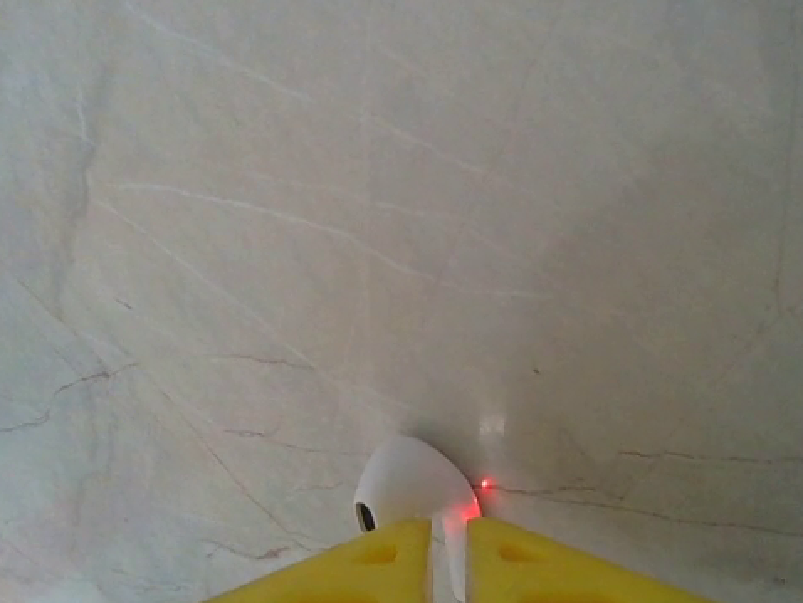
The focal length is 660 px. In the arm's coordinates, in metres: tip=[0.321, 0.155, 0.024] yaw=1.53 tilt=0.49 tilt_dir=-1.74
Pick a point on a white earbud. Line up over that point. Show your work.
White earbud: pixel (405, 482)
Spot straight below the gripper: (485, 500)
Gap right in the picture ≈ -0.010 m
Gap up in the picture ≈ 0.005 m
Picture right, in the arm's axes = (cos(yaw), sin(yaw)) = (cos(1.53), sin(1.53)) = (0.041, 0.999)
Picture up, in the arm's axes = (-sin(yaw), cos(yaw)) = (-0.999, 0.041)
Move = gap right · picture right + gap up · picture up = -0.010 · (0.041, 0.999) + 0.005 · (-0.999, 0.041) = (-0.005, -0.010) m
Goal = tip + move = (0.321, 0.155) + (-0.005, -0.010) = (0.316, 0.145) m
Distance to move = √((-0.005)² + (-0.010)²) = 0.011 m
Lined up already (within 0.02 m)? 0.011 < 0.02, so yes
